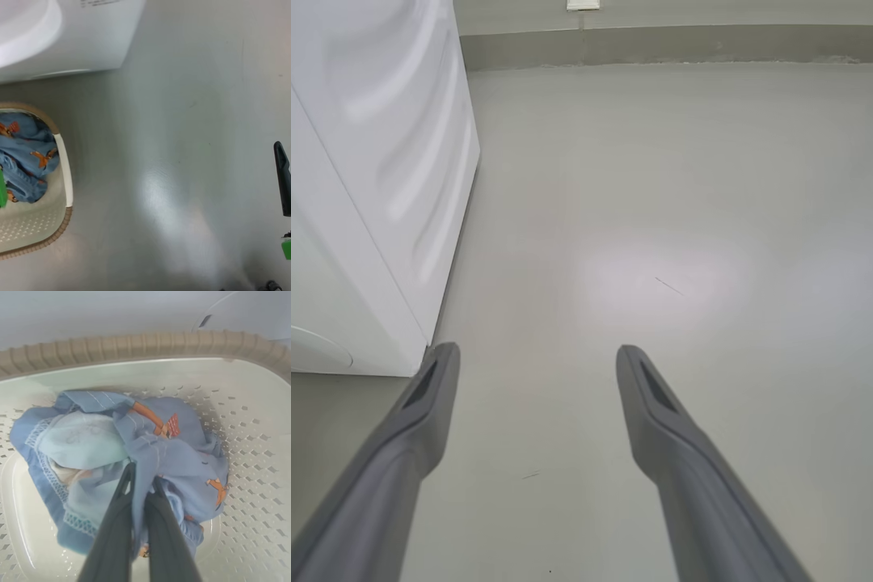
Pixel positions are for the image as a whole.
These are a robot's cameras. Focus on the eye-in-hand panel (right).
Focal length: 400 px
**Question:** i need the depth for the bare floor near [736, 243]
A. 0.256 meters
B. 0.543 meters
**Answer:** B.

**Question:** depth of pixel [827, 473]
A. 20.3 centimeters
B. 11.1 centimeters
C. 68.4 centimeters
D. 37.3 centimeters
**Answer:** D.

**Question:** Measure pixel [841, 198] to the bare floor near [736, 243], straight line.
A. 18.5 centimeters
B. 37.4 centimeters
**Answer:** A.

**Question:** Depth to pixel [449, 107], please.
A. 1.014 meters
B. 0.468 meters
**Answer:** B.

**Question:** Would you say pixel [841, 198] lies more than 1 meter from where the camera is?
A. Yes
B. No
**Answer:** B.

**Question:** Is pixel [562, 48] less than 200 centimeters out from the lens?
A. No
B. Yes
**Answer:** B.

